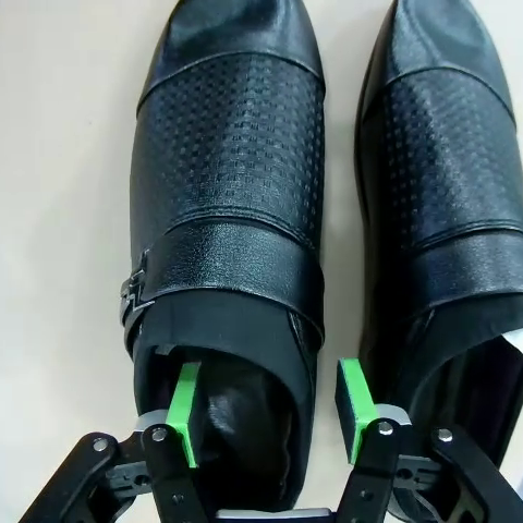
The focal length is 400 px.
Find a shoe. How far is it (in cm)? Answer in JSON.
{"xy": [224, 286], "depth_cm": 11.4}
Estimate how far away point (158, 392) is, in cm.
12.6
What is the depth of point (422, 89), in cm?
14.8
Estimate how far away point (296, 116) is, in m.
0.143
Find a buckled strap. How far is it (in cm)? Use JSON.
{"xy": [234, 256], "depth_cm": 11.9}
